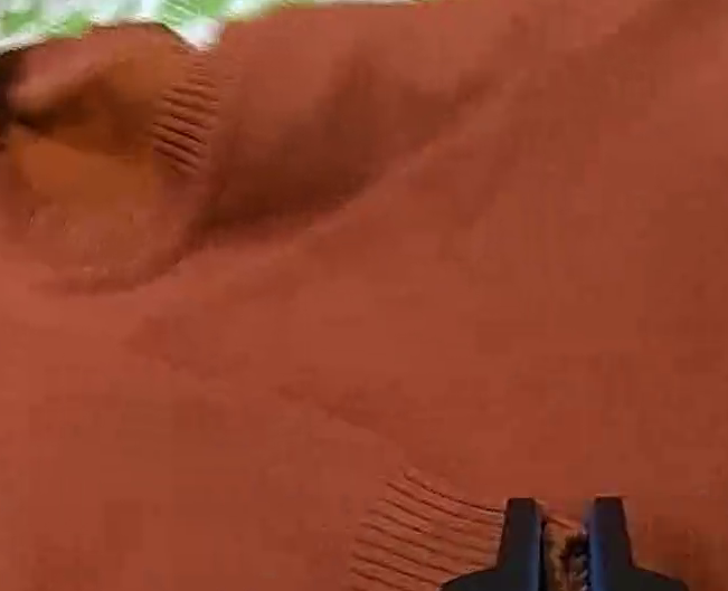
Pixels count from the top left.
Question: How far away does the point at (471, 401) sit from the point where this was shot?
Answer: Roughly 0.141 metres

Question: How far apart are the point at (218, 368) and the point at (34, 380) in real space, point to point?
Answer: Roughly 0.083 metres

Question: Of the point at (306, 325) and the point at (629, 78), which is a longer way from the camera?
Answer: The point at (306, 325)

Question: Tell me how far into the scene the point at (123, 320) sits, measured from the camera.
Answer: Roughly 0.208 metres

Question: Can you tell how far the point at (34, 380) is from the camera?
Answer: Roughly 0.216 metres

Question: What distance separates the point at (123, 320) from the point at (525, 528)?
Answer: Roughly 0.150 metres

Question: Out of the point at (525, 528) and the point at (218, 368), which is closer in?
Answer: The point at (525, 528)

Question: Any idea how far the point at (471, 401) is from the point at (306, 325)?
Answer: Roughly 0.051 metres

